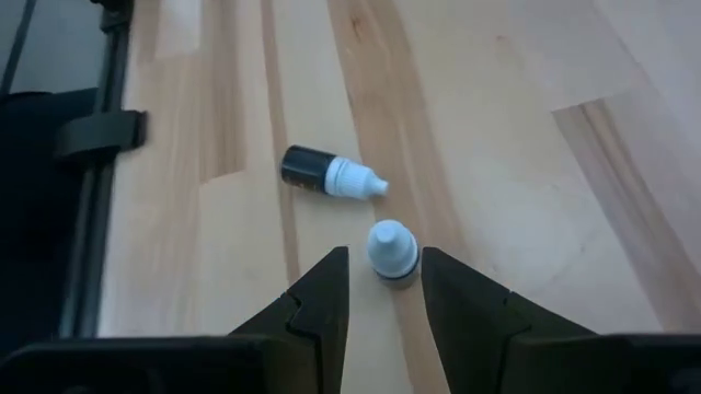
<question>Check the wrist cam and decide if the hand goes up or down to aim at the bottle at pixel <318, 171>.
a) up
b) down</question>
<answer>a)</answer>
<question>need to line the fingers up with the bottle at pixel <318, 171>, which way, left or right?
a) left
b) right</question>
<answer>a)</answer>
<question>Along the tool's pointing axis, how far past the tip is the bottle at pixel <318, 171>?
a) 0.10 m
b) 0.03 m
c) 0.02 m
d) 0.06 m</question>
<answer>d)</answer>
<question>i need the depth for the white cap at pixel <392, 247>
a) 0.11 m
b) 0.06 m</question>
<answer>a)</answer>
